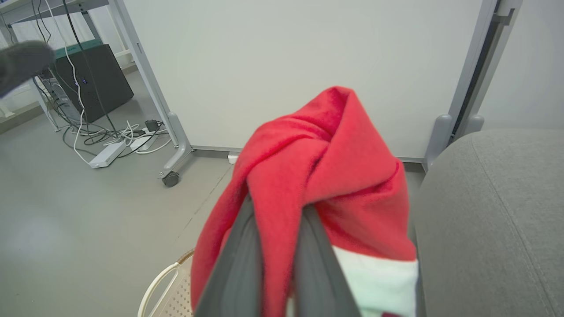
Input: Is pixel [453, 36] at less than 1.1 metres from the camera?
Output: yes
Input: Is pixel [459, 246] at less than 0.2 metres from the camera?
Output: no
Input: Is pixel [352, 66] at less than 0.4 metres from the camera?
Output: no
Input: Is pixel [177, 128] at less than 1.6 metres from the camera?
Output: yes
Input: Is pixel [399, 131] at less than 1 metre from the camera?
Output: yes
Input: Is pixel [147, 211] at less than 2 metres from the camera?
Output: yes
